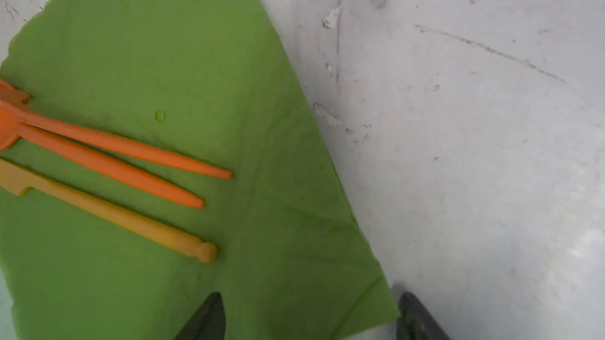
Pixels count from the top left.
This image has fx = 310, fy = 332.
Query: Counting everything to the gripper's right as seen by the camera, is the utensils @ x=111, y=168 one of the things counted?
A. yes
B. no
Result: B
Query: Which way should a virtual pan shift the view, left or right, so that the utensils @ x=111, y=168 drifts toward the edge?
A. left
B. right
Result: B
